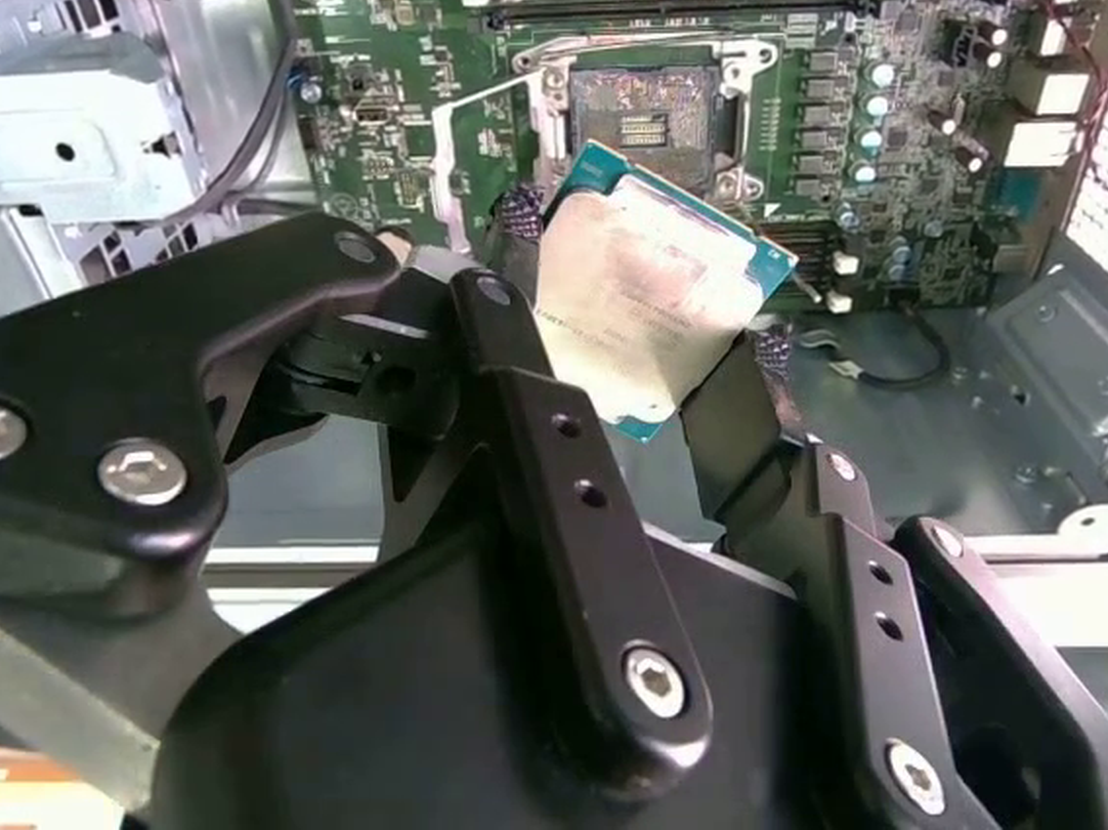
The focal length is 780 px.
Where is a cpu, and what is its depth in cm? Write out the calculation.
Pixel: (655, 293)
Edge pixels: (540, 244), (725, 353)
Span in the image = √((725 − 540)² + (353 − 244)²) = 215 px
Actual span ≈ 4.1 cm
Depth = focal length × actual span / span in the image = 780 × 4.1 / 215 = 14.9 cm
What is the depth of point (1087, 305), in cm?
27.9
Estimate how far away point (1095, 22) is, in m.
0.273
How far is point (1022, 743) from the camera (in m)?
0.085
